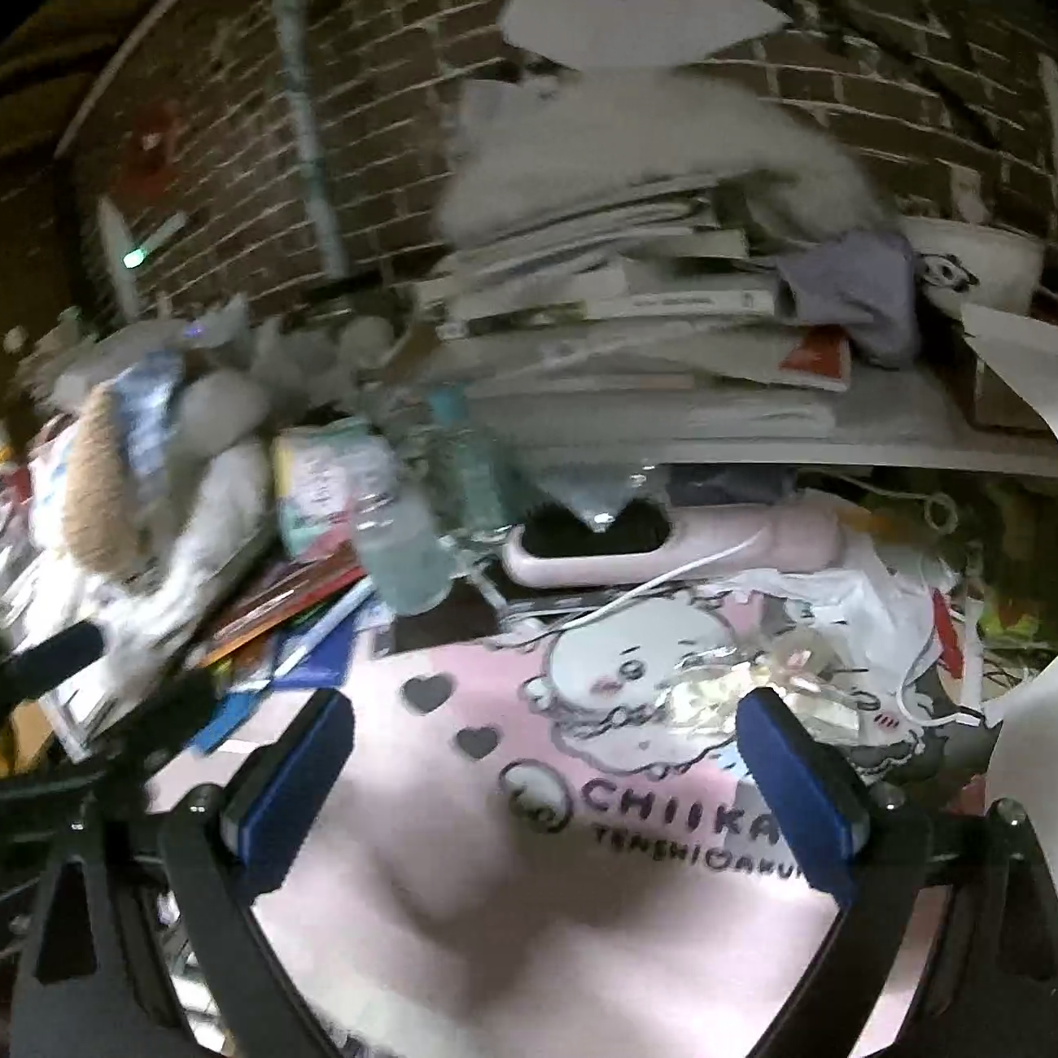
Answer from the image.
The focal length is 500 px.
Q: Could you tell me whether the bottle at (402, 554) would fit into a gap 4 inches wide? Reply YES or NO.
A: YES.
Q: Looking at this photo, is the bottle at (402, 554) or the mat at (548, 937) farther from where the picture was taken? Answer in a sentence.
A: The farther one is the bottle.
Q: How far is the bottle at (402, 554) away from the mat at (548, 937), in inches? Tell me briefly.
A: Roughly 7.9 inches.
